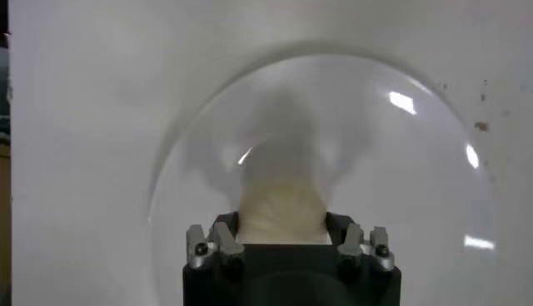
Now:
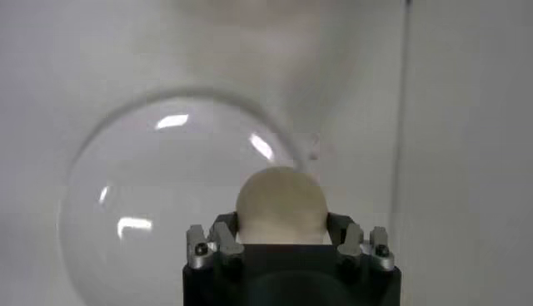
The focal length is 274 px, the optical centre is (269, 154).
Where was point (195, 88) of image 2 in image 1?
[301, 45]
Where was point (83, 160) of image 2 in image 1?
[164, 162]
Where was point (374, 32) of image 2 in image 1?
out of view
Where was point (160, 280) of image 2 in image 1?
out of view
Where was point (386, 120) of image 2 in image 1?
out of view
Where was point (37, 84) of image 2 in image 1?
[92, 62]
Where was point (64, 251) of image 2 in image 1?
[154, 285]
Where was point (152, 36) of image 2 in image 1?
out of view
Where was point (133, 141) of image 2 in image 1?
[226, 131]
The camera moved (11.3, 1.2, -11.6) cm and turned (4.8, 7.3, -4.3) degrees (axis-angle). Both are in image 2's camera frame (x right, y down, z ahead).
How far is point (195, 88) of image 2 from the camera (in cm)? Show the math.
In image 1: (301, 45)
Lens distortion: small
With the camera's turn undone = (301, 45) rotated by (-4.8, -7.3, 4.3) degrees = (272, 73)
Shift in x = 272 − 195 = 77 px
Pixels from centre = 272 − 269 = 3 px
Depth = (focal length × move right − pixels from centre × move ahead) ÷ shift = (274 × 11.3 − 3 × (-11.6)) ÷ 77 = (3096.2 − (-34.8)) ÷ 77 = 3131 ÷ 77 = 40.7 cm
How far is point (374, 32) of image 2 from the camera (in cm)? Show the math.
In image 1: out of view, so can't triangulate
Depth by eye ≈ 47.7 cm
